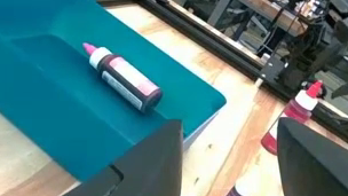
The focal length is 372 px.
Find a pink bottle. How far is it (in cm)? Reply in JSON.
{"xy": [121, 77], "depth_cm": 43.3}
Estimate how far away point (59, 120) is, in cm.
29.2
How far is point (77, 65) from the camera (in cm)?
45.6
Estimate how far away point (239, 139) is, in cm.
51.6
